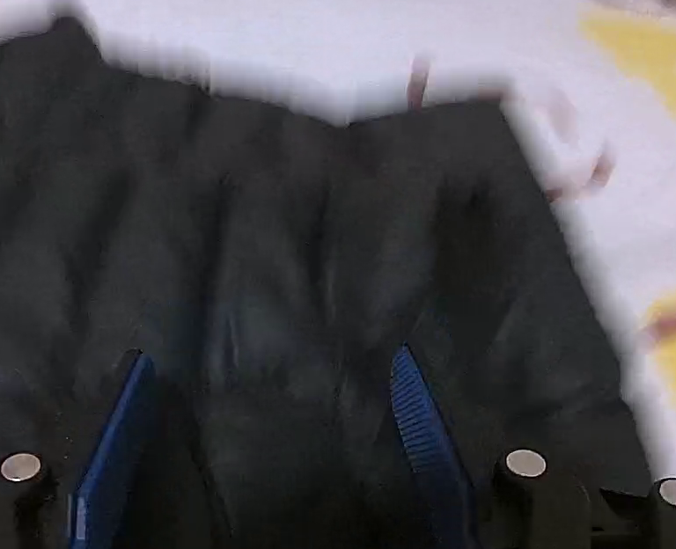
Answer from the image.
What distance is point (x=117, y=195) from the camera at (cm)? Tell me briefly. Looking through the camera, point (x=117, y=195) is about 20.5 centimeters away.
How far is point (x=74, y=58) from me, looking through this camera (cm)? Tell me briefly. The z-distance from the camera to point (x=74, y=58) is 25.5 centimeters.
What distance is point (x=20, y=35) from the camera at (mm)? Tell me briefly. Point (x=20, y=35) is at a depth of 264 millimeters.
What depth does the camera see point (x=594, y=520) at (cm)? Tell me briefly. Measured from the camera, point (x=594, y=520) is 7.0 centimeters away.
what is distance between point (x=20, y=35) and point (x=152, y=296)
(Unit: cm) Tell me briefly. The actual distance between point (x=20, y=35) and point (x=152, y=296) is close to 21.9 centimeters.
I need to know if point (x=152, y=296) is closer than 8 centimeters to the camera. Nope.
